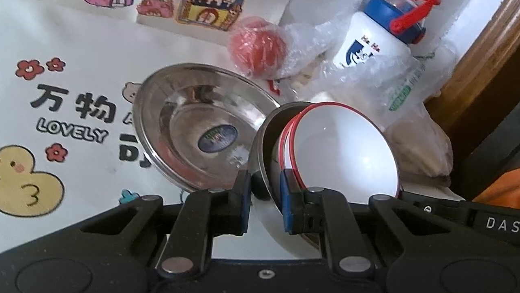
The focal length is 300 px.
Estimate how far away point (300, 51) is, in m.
0.39
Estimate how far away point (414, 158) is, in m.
0.38
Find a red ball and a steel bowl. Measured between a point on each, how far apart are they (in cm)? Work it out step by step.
Red ball: pixel (257, 47), depth ≈ 37.5 cm
Steel bowl: pixel (199, 118), depth ≈ 30.1 cm
Offset across the image ≈ 10.3 cm
Depth offset = 37.5 - 30.1 = 7.4 cm
Straight-line distance = √(offset across the image² + depth offset²) = √(10.3² + 7.4²) = 12.7 cm
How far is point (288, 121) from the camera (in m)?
0.20
